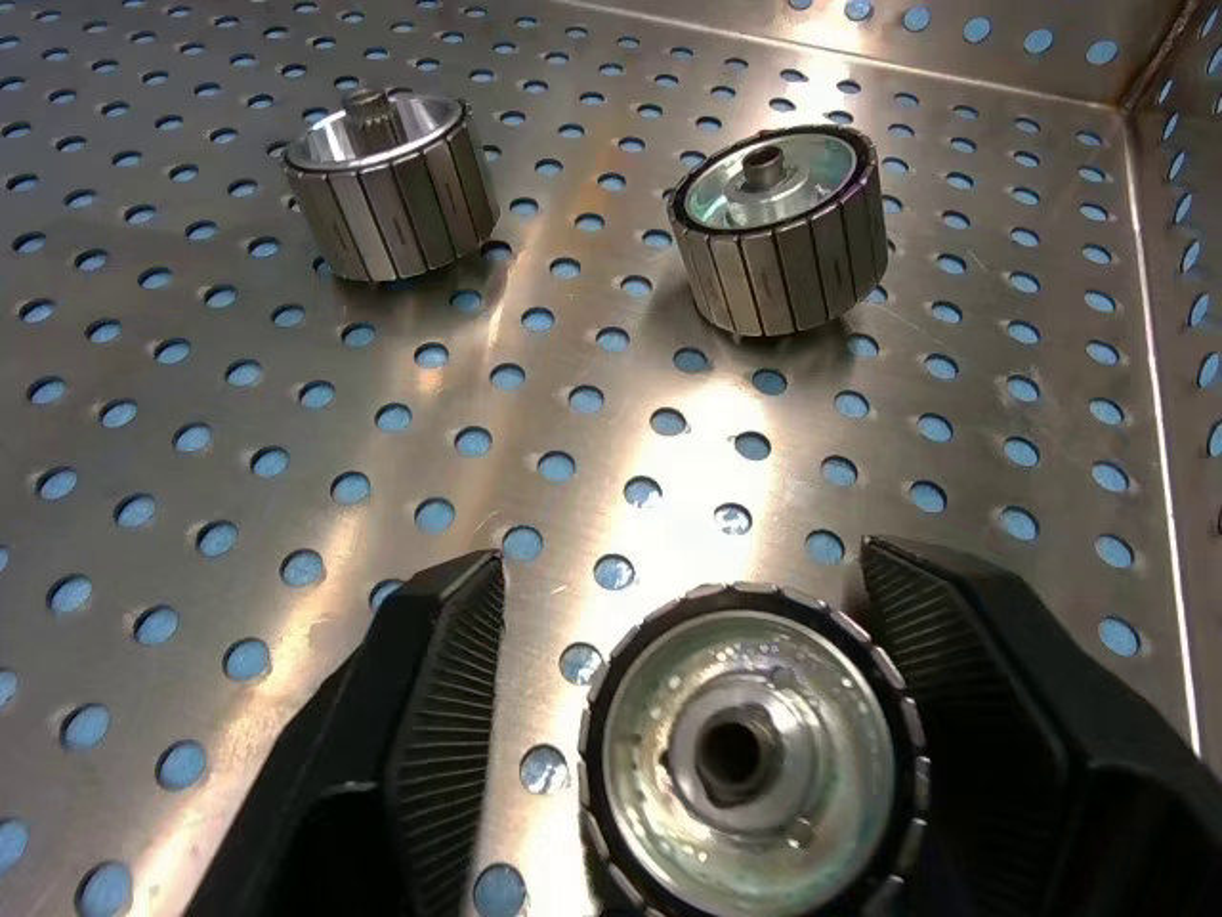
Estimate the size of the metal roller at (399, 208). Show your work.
Real size ≈ 3.8 cm
Edge pixels: (360, 91), (421, 272)
Apparent size = sqrt((421 - 360)^2 + (272 - 91)^2) = 191 px
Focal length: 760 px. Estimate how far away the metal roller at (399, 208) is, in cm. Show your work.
Distance = focal length * real size / apparent size = 760 * 3.8 / 191 = 15.1 cm
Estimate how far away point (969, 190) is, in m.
0.181
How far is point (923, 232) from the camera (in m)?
0.170
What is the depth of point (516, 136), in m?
0.195
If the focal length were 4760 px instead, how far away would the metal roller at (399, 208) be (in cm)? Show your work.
Distance = focal length * real size / apparent size = 4760 * 3.8 / 191 = 94.7 cm
